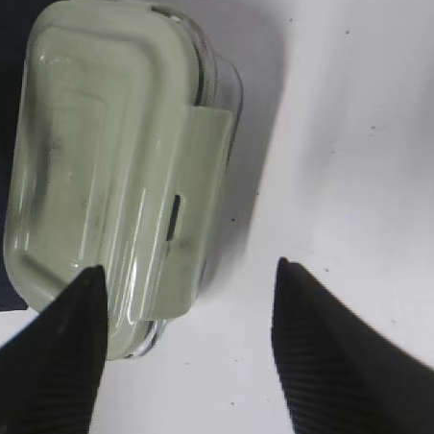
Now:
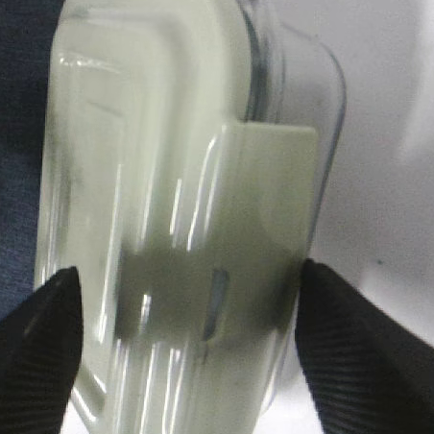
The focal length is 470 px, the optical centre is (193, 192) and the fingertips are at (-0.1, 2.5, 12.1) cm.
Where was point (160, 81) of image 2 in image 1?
[139, 79]
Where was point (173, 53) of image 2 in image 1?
[148, 62]
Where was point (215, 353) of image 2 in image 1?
[173, 249]
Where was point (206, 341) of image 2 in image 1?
[168, 241]
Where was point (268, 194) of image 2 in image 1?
[206, 150]
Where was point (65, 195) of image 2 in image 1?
[43, 158]
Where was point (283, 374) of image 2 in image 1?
[203, 278]
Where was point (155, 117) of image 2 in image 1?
[135, 102]
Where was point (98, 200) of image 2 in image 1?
[78, 160]
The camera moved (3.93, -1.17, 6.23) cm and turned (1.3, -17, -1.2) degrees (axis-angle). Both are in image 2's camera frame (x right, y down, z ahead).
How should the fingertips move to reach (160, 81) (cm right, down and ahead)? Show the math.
In image 1: (139, 79)
Lens distortion: small
With the camera's turn undone = (139, 79) rotated by (-1.3, 17, 1.2) degrees = (282, 89)
Disparity in x = 282 − 160 = 122 px
Pixels from centre = 282 − 193 = 89 px
Depth = (focal length × move right − pixels from centre × move ahead) / disparity = (470 × 3.93 − 89 × 6.23) / 122 = (1847.1 − 554.47) / 122 = 1292.63 / 122 = 10.6 cm
Right of the camera = (x − centre x) × depth / focal length = (160 − 193) × 10.6 / 470 = -0.7 cm
Down from the camera = (y − centre y) × depth / focal length = (81 − 192) × 10.6 / 470 = -2.5 cm
From the fingertips = (right, down, depth) − fingertips = (-0.7, -2.5, 10.6) − (-0.1, 2.5, 12.1) = (-0.6, -5.0, -1.5) cm
Is that point where the fingertips would close? no
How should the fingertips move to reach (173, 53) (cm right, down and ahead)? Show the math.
In image 1: (148, 62)
Lens distortion: small
With the camera's turn undone = (148, 62) rotated by (-1.3, 17, 1.2) degrees = (291, 72)
Disparity in x = 291 − 173 = 118 px
Pixels from centre = 291 − 193 = 98 px
Depth = (focal length × move right − pixels from centre × move ahead) / disparity = (470 × 3.93 − 98 × 6.23) / 118 = (1847.1 − 610.54) / 118 = 1236.56 / 118 = 10.5 cm
Right of the camera = (x − centre x) × depth / focal length = (173 − 193) × 10.5 / 470 = -0.4 cm
Down from the camera = (y − centre y) × depth / focal length = (53 − 192) × 10.5 / 470 = -3.1 cm
From the fingertips = (right, down, depth) − fingertips = (-0.4, -3.1, 10.5) − (-0.1, 2.5, 12.1) = (-0.3, -5.6, -1.6) cm
Is that point where the fingertips would close? no
